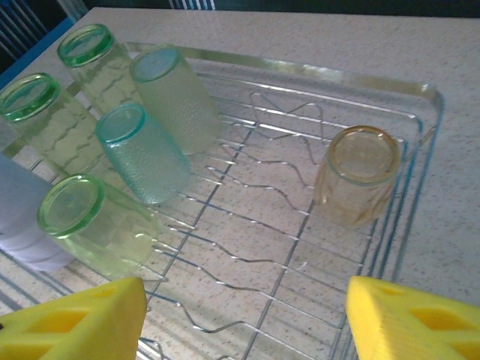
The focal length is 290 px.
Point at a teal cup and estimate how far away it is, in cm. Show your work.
Pixel: (142, 150)
Edge pixels: (112, 110), (174, 195)
Size in the image = √((174 - 112)² + (195 - 110)²) = 105 px
True size ≈ 11.2 cm
Depth = focal length × true size / size in the image = 290 × 11.2 / 105 = 30.9 cm
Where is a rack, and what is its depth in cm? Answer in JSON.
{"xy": [427, 97], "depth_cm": 25.0}
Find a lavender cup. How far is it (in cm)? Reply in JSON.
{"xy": [19, 225], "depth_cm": 27.1}
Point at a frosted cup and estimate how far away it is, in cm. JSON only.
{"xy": [174, 90], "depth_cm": 30.4}
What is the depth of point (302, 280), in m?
0.29
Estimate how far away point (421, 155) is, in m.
0.34
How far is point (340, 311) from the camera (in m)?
0.27
